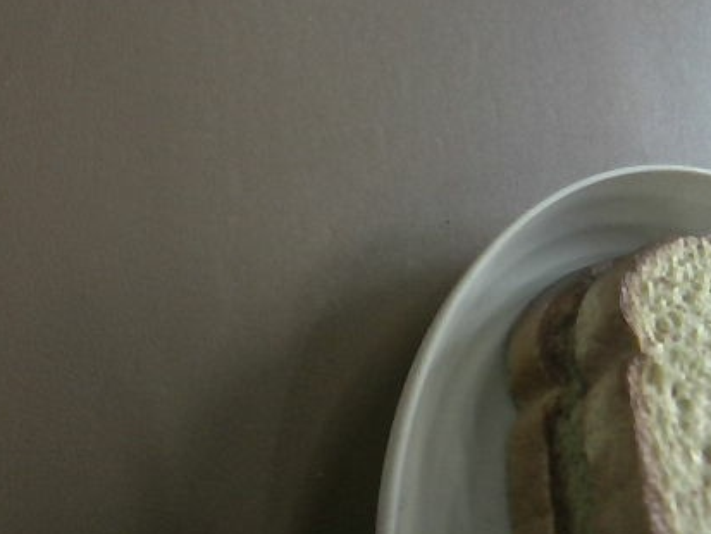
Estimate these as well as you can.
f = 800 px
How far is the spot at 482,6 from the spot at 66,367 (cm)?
16 centimeters
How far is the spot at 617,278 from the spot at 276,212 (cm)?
8 centimeters
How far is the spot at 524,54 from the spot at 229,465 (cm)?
15 centimeters
